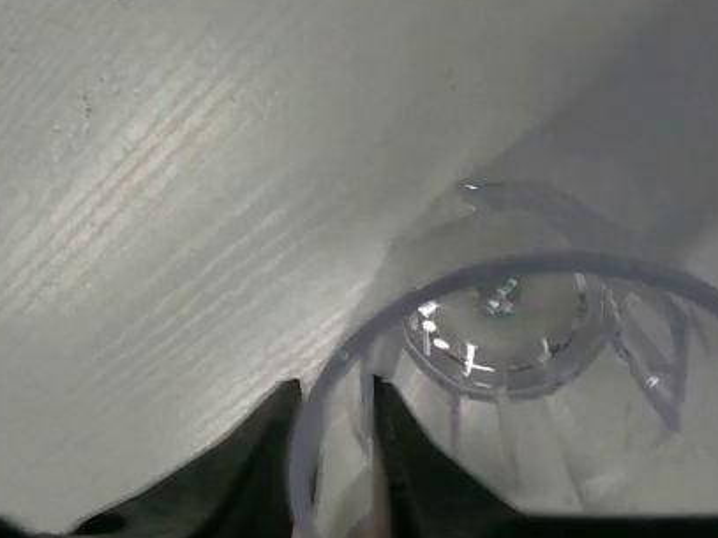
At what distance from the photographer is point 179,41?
178 mm

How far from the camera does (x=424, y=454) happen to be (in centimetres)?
10.0

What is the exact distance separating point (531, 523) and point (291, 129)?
15.9 centimetres

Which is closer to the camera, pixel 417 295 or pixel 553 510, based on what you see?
pixel 417 295

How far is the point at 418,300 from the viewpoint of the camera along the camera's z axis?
179 mm

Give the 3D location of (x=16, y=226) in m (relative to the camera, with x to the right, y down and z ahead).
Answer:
(-0.098, -0.012, 0.199)

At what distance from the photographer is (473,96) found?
0.574ft

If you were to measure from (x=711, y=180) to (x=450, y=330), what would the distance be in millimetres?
77

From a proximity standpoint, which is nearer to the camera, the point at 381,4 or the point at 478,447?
the point at 381,4

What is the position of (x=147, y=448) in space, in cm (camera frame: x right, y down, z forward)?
(-6.9, 5.9, 22.1)

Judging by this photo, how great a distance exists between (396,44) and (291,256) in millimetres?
62

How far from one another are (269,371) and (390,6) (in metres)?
0.107

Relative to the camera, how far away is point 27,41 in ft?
0.595

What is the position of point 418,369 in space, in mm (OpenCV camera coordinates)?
(17, 29, 196)

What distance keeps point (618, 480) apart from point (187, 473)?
15.4cm

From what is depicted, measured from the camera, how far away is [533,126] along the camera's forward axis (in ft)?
0.577

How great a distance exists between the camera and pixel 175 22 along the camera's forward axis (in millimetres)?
176

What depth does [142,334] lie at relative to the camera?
20.7cm

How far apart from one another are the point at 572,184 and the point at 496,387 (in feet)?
0.199

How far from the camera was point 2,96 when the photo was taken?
0.612ft

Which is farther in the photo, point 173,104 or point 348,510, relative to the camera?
point 348,510
